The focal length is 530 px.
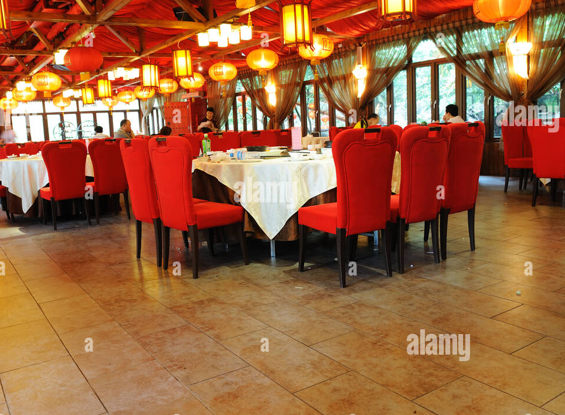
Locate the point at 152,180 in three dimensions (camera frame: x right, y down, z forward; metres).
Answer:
(-1.02, -0.21, 4.16)

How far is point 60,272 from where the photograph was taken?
4.16 metres

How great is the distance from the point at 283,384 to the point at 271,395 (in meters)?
0.10

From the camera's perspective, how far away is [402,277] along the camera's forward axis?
367cm

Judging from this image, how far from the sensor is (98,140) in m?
6.01

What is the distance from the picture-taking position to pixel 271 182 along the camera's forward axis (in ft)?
13.3

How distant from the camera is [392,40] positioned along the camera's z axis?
11.5 metres

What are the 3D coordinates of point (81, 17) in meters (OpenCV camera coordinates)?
(-3.29, -3.12, 8.74)

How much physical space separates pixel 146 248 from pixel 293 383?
306 cm

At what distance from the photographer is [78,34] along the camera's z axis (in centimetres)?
993

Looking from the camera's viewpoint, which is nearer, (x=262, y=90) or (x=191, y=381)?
(x=191, y=381)

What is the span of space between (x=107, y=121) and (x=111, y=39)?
1521cm

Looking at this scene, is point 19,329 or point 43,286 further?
point 43,286

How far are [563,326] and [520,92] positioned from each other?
756cm

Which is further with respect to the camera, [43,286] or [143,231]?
[143,231]

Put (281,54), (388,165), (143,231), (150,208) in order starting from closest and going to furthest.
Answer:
(388,165)
(150,208)
(143,231)
(281,54)

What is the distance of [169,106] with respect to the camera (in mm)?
18600

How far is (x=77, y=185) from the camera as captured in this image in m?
6.19

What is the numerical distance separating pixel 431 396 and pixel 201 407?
0.88 metres

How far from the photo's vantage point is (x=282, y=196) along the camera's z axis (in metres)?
4.04

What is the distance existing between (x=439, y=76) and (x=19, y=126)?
21247mm

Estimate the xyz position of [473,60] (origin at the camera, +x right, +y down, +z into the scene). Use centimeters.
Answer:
(348, -268, 992)

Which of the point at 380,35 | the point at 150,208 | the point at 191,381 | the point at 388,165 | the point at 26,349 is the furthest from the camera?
the point at 380,35
